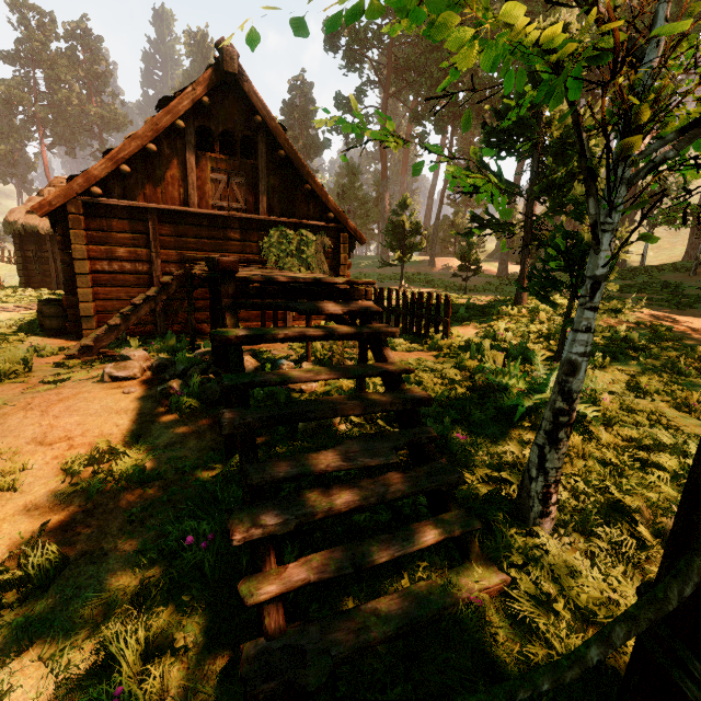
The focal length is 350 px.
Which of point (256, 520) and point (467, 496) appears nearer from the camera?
point (256, 520)

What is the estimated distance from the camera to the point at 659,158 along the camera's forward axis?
2029 mm

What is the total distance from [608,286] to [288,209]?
9440 millimetres

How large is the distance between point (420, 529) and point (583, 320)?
6.01 ft

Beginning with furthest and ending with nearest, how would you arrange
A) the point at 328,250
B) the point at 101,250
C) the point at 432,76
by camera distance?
the point at 432,76 → the point at 328,250 → the point at 101,250

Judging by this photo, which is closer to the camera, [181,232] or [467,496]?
[467,496]

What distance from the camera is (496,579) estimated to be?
2.37 meters

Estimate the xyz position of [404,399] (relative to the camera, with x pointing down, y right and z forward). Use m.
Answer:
(0.41, 0.46, 2.96)

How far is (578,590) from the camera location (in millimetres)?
2320

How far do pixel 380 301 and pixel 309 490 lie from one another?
971 centimetres

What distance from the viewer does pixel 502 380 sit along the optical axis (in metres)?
5.00

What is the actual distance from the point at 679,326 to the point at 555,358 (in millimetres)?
5712

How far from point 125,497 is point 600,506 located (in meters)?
4.20

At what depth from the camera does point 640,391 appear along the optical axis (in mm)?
6102

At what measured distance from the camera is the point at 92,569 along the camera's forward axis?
2578 mm

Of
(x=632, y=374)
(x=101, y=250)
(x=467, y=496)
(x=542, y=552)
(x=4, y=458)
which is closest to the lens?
(x=542, y=552)

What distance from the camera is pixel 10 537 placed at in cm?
284

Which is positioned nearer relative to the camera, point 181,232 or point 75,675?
point 75,675

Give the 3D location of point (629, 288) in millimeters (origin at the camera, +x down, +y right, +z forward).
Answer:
(-3614, 16279, 20469)

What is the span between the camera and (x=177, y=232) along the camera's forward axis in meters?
10.2

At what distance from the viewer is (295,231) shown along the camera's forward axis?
1180 cm

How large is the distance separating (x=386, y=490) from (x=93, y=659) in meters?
2.02

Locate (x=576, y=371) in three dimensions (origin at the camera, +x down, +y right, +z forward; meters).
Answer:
(0.15, 1.57, 2.44)
